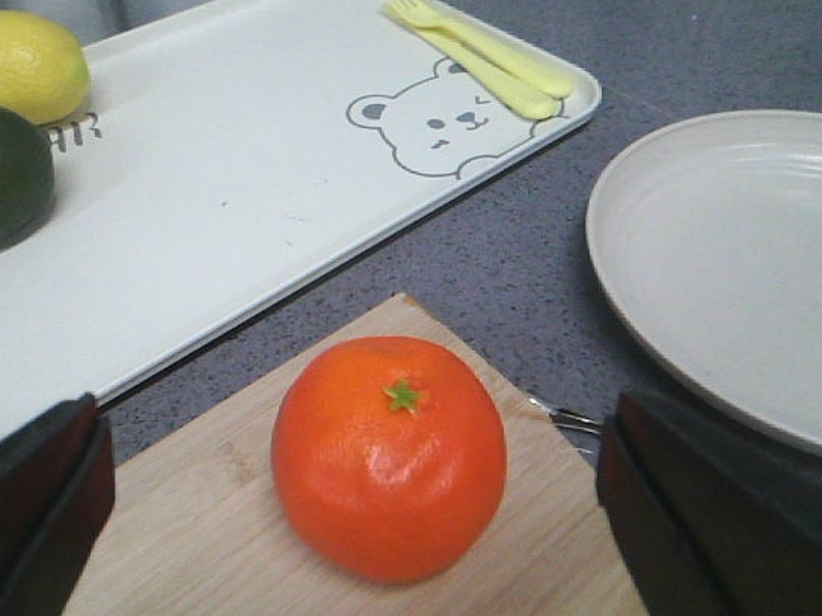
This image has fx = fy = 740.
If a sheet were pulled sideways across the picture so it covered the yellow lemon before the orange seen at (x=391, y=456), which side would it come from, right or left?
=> left
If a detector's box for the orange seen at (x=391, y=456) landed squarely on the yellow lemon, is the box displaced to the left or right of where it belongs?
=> left
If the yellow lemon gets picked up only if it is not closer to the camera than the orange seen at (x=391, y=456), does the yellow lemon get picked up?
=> yes
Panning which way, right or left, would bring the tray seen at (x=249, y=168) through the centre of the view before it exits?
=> left
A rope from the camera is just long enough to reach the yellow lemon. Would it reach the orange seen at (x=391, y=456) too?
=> yes
